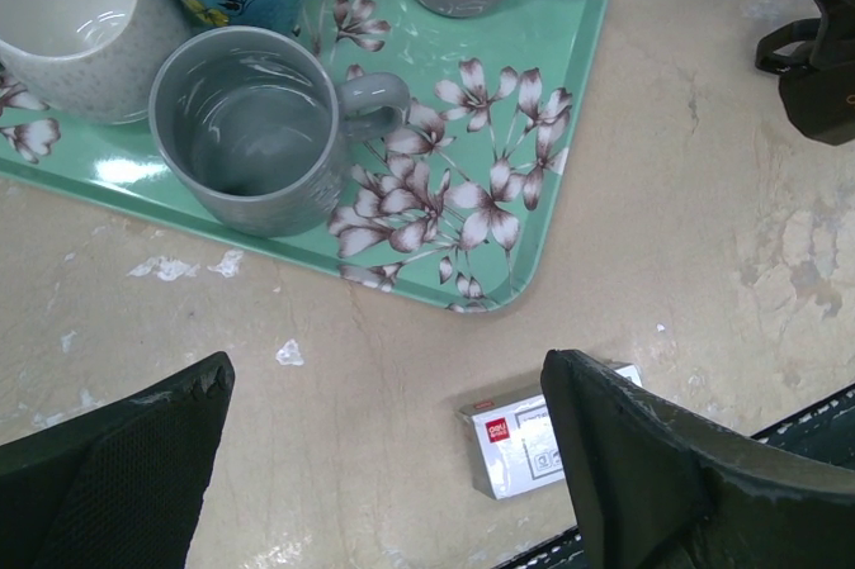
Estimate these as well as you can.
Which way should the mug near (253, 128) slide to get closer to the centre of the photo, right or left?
Right.
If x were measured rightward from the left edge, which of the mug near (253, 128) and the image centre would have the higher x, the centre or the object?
The centre.
